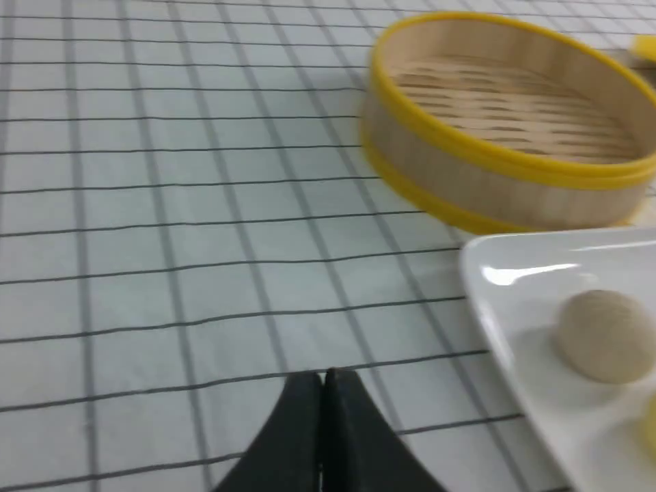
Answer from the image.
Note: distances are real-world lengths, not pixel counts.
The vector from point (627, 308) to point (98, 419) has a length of 0.278m.
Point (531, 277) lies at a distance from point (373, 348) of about 0.123m.
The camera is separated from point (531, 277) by 0.408m.
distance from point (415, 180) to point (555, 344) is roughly 0.147m
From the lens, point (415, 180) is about 0.443m away.
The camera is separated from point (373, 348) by 0.359m.
